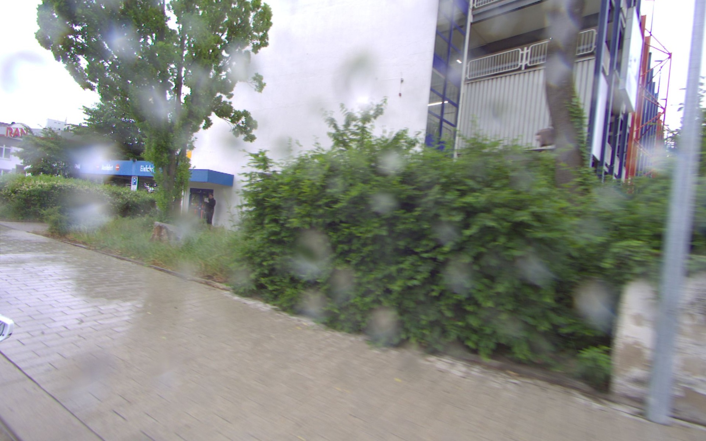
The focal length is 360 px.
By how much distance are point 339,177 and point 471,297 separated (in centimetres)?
232

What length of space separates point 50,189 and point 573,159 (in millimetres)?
16510

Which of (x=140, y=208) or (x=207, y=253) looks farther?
(x=140, y=208)

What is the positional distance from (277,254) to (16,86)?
6.49 metres

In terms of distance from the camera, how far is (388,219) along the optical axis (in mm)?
4613

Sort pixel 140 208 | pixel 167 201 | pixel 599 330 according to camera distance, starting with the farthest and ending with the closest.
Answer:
pixel 140 208 > pixel 167 201 > pixel 599 330

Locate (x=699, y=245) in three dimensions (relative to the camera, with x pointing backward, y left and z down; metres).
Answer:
(-3.38, -3.21, 0.14)

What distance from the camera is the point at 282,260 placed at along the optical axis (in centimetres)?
542

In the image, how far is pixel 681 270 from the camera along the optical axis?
3110 mm

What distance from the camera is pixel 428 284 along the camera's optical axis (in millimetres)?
4365

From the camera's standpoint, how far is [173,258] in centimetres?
731

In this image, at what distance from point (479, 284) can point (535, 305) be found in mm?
657

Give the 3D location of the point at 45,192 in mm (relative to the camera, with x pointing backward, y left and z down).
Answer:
(-12959, 11051, -1301)

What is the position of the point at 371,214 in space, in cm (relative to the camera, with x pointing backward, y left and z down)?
(-472, -22, -20)

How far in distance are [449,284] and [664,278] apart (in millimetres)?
1919

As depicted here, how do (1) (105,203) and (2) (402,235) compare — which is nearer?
(2) (402,235)

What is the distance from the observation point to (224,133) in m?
19.1

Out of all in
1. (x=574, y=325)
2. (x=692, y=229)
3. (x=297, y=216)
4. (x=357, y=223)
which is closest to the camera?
(x=692, y=229)

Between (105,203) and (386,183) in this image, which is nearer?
(386,183)

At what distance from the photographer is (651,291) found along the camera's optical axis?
133 inches

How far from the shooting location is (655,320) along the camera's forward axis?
3365 millimetres

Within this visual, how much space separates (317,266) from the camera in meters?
5.04

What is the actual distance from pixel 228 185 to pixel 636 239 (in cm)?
1746
